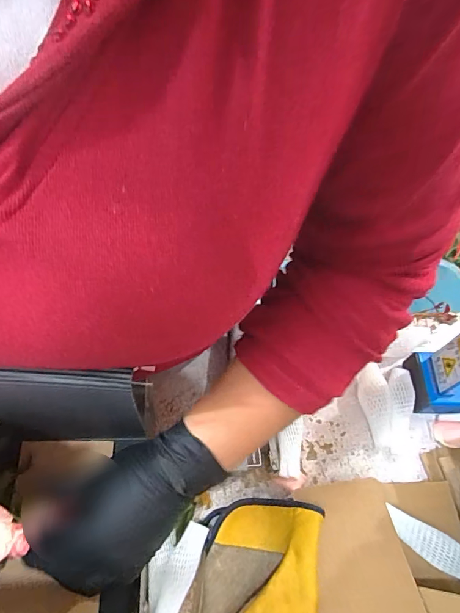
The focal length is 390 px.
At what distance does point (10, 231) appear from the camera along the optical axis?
0.136 metres

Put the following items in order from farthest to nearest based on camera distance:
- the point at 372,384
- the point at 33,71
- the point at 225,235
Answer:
the point at 372,384, the point at 225,235, the point at 33,71

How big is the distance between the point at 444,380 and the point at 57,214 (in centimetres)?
39.6

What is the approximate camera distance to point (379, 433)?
1.324 feet

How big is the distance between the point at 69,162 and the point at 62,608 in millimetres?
321

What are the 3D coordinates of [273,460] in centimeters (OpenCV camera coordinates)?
(4.1, 14.6, 36.3)

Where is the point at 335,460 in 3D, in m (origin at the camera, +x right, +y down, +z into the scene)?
(0.107, 0.158, 0.392)

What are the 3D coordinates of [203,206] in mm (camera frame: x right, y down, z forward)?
(-10, -36, 146)

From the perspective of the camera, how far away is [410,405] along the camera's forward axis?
41.8cm

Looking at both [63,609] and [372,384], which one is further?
[372,384]

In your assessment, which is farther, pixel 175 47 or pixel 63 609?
pixel 63 609

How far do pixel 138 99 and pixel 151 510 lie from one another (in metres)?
0.241

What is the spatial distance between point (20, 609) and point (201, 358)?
0.270m

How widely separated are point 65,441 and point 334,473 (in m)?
0.260

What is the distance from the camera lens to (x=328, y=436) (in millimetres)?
404

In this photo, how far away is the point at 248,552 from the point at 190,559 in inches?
1.97

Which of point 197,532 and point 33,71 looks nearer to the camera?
point 33,71

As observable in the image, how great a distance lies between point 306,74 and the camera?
0.441ft

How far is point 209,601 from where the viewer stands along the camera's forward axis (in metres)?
0.296

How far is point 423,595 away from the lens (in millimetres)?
294

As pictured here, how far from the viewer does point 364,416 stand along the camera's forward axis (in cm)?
41.5

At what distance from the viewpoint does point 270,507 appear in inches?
13.48

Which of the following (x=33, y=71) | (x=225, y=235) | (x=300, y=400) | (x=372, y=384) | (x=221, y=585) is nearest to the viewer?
(x=33, y=71)
